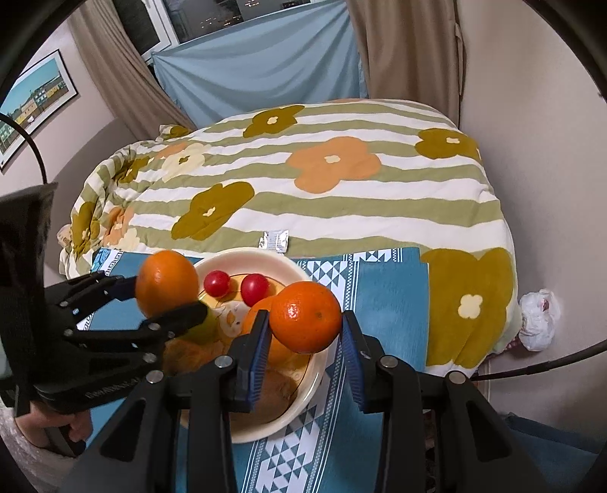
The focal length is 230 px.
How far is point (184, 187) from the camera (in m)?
0.810
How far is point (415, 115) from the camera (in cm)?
74.0
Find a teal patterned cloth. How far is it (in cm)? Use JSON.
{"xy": [383, 303], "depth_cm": 21.3}
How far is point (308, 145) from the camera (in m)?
0.735
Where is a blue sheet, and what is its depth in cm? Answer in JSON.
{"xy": [262, 72], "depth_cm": 104.0}
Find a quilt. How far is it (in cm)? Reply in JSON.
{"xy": [323, 190], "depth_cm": 61.1}
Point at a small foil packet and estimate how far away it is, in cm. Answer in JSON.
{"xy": [274, 240], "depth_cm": 54.2}
